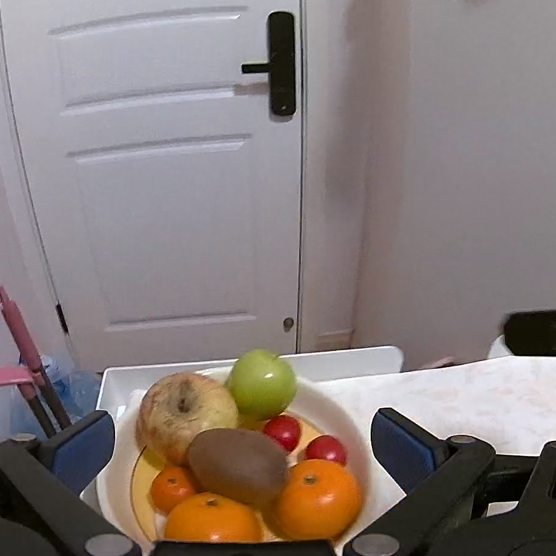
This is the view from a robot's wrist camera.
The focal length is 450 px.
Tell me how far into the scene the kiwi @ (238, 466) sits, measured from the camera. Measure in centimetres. 26.3cm
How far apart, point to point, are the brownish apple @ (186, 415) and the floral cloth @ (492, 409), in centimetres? 28.2cm
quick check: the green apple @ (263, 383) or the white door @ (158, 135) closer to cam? The green apple
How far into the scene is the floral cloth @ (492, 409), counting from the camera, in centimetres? 37.2cm
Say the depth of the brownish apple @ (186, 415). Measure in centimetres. 30.1cm
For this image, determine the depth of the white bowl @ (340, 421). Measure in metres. 0.342m
